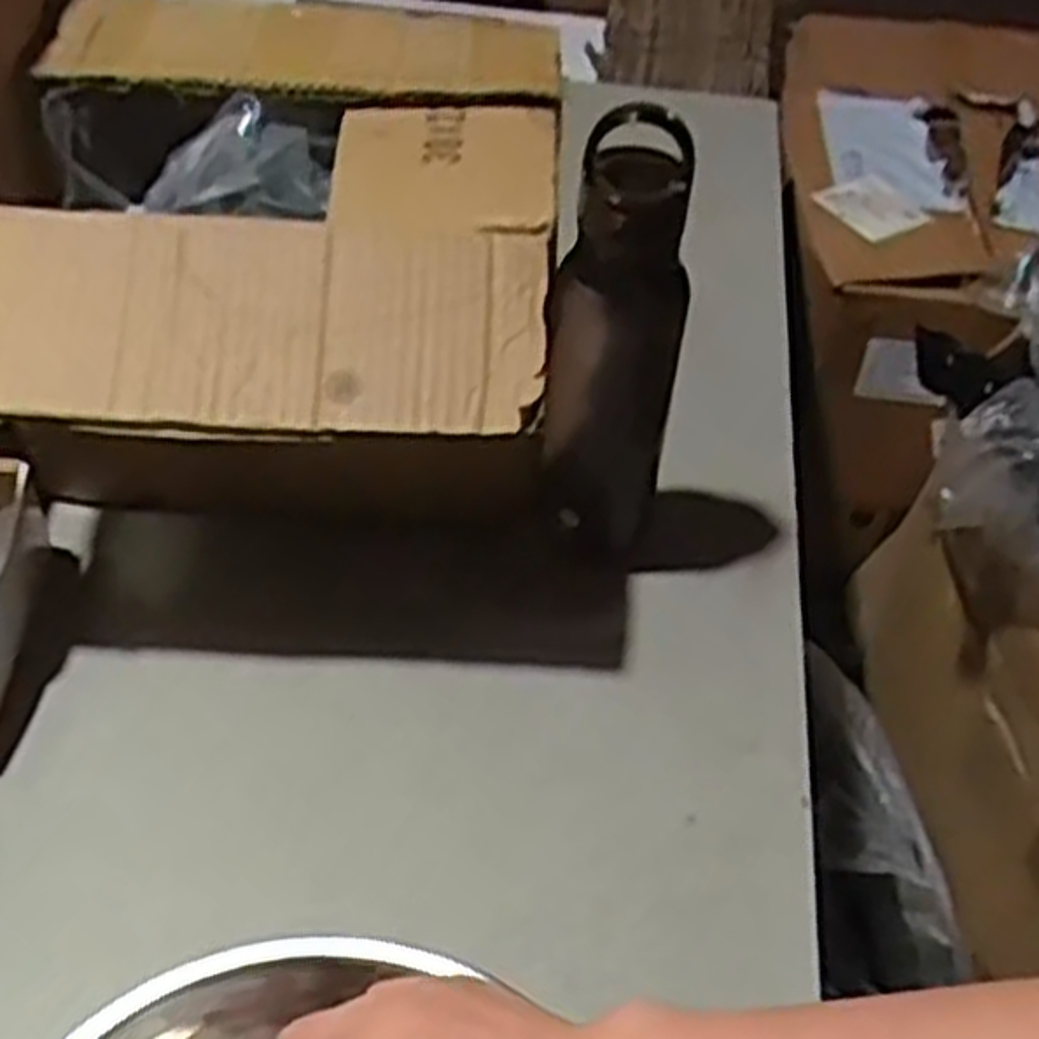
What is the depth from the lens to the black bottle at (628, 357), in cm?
67.7
